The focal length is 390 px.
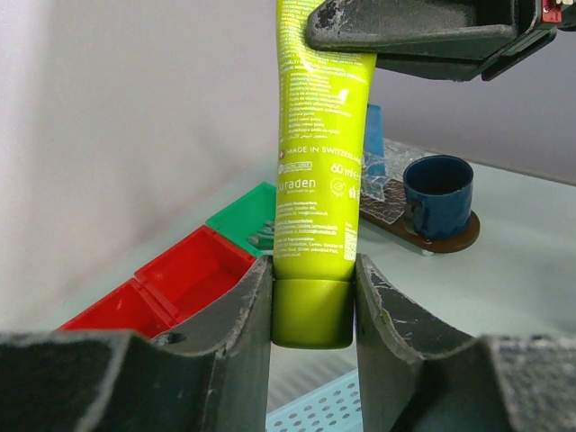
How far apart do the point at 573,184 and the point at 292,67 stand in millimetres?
697

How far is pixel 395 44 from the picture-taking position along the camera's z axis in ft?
0.491

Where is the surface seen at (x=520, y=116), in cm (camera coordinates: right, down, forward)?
(40.6, -17.4, 63.8)

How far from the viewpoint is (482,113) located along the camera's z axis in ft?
2.247

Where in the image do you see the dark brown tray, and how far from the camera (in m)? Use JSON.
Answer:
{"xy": [457, 242], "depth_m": 0.506}

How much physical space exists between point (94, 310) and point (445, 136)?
684mm

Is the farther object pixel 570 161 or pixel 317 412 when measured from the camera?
pixel 570 161

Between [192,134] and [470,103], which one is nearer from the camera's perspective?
[470,103]

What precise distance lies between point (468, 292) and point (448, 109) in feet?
1.333

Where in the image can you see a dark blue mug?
(438, 194)

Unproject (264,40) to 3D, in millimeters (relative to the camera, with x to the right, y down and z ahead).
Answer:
(-48, -367, 817)

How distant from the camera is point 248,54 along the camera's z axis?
2.628ft

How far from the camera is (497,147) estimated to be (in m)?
0.701

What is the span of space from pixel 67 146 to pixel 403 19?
610mm

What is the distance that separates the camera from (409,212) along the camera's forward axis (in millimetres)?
499

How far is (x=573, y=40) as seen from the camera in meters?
0.522

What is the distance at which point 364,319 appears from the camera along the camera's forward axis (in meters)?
0.113

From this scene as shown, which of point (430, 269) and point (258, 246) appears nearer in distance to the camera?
point (430, 269)

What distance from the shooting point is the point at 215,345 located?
6.9 cm
